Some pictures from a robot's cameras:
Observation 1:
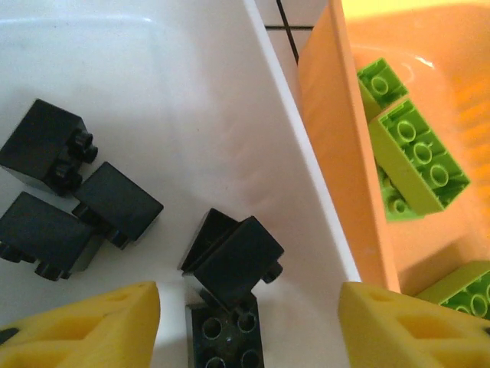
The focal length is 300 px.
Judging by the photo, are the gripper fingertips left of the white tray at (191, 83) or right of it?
right

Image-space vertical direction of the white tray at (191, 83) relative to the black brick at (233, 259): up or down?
up

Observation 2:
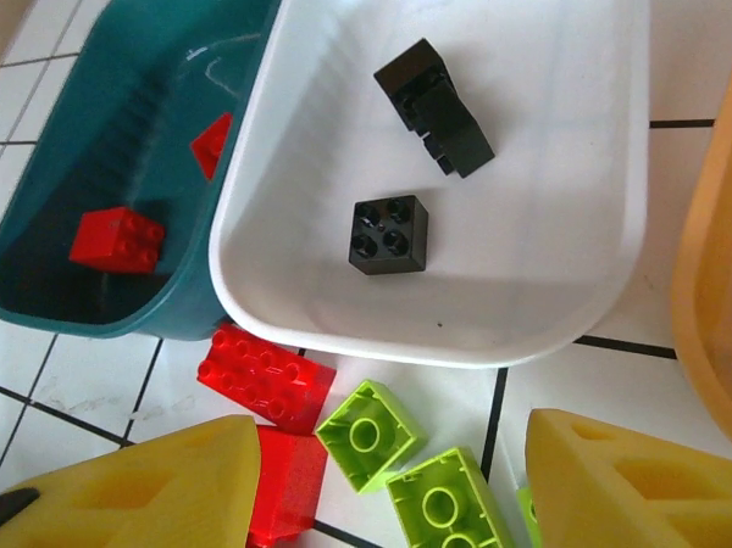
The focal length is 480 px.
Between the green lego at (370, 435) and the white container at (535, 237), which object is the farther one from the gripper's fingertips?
white container

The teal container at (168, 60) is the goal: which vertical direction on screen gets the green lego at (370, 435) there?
up

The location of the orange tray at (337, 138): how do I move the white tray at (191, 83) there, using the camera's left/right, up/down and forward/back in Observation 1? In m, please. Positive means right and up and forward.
(0.078, -0.038, -0.032)

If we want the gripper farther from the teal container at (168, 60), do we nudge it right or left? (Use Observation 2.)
right

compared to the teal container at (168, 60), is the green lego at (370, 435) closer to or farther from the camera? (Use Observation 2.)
closer

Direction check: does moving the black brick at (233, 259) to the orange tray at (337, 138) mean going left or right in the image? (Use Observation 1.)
right

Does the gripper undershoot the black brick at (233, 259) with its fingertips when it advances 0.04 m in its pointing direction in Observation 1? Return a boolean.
False

